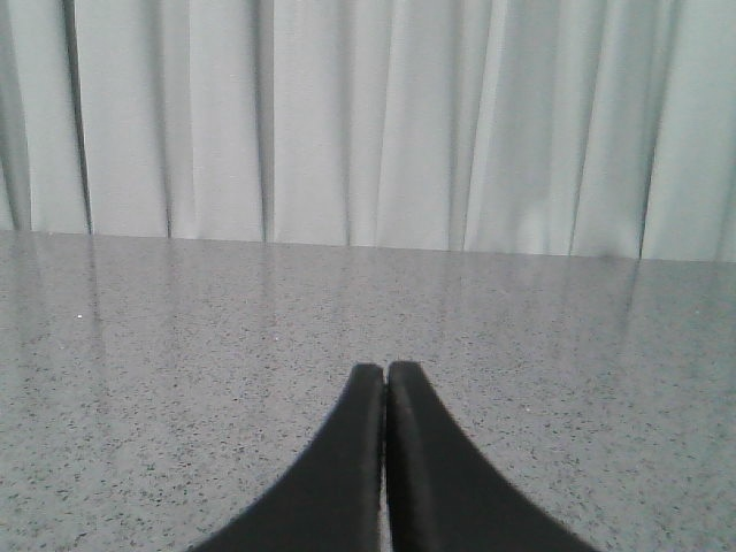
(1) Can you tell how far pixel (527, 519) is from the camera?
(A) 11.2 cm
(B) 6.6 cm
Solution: B
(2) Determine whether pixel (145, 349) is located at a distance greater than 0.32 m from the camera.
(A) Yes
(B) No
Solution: A
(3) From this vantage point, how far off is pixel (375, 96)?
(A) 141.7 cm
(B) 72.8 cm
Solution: B
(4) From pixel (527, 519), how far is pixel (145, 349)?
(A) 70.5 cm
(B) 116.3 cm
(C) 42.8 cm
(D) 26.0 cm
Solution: C
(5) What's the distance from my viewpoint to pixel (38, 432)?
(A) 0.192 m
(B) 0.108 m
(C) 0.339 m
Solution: C
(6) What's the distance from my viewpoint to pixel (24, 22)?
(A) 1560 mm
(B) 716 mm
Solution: B
